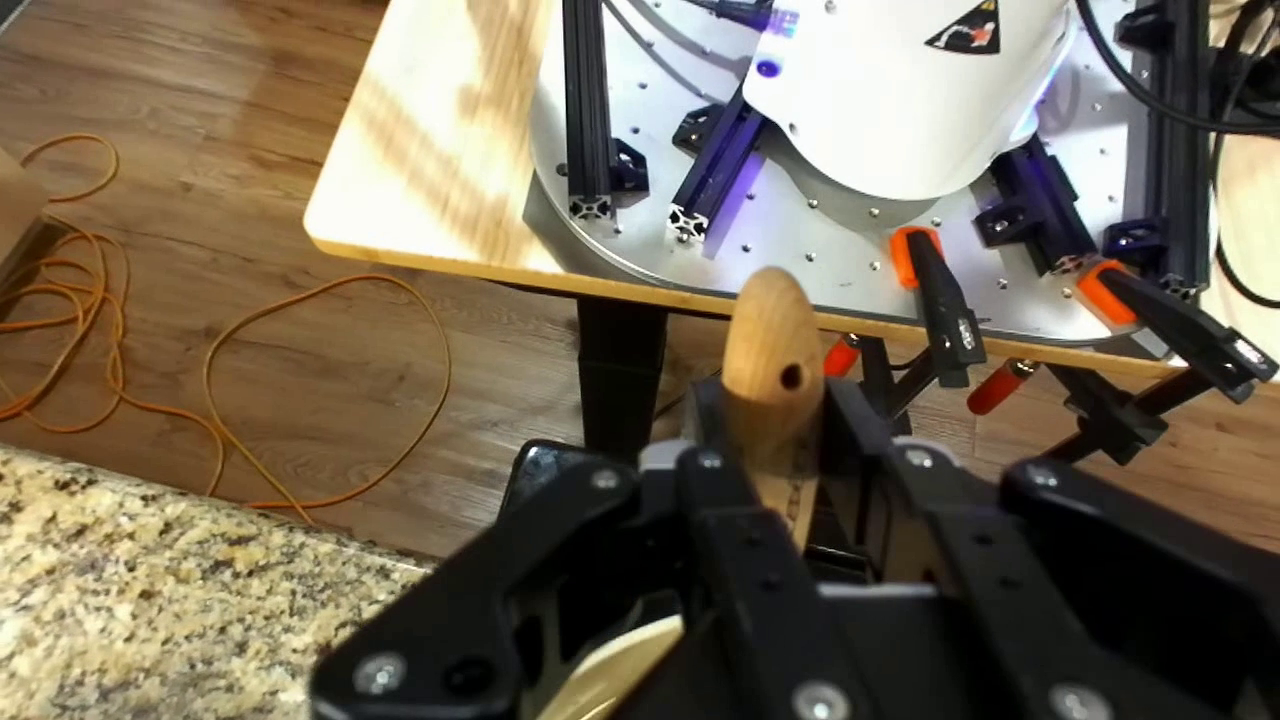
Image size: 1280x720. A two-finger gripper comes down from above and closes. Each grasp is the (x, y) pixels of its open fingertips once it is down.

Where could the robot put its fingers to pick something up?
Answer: [[893, 340], [967, 293]]

